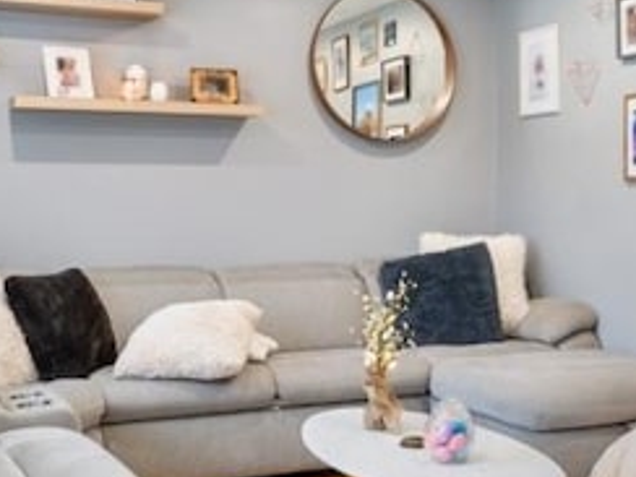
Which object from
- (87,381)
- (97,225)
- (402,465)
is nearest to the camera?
(402,465)

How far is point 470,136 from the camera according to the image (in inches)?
221

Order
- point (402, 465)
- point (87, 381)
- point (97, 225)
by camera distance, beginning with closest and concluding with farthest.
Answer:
point (402, 465)
point (87, 381)
point (97, 225)

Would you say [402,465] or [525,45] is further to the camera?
[525,45]

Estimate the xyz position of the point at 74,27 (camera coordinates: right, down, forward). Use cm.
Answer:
(-108, -94, 484)

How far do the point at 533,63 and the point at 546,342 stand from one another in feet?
4.82

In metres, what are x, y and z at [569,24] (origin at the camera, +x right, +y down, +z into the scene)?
(1.21, -1.03, 5.02)

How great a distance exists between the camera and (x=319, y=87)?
207 inches

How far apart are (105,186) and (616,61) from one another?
238 centimetres

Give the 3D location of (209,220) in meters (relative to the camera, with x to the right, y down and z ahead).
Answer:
(-0.51, -0.09, 5.10)

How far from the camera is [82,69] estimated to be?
4.79 m

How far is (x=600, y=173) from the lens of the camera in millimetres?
4792

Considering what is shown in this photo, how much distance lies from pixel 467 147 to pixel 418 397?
1.70 metres

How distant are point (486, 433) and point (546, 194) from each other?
2280 millimetres

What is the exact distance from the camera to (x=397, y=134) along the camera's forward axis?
5.46 meters

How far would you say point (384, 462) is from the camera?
9.48 feet

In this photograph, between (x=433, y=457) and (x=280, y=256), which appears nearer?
(x=433, y=457)

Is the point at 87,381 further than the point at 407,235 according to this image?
No

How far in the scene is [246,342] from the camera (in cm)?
431

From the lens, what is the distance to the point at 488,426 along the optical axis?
4.05 metres

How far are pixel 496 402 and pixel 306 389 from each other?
31.2 inches

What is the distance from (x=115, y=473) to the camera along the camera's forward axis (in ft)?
8.68

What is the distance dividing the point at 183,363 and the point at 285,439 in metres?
0.53
